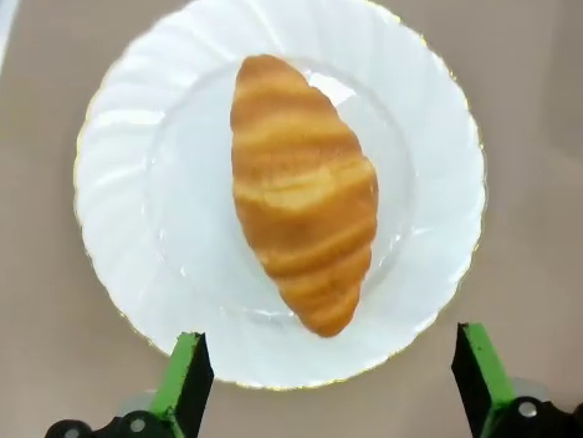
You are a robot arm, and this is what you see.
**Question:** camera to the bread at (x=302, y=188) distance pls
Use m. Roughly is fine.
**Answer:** 0.19 m.

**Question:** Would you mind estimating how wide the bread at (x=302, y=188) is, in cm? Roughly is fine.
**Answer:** 7 cm.

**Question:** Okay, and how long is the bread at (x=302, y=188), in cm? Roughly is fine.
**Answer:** 13 cm.

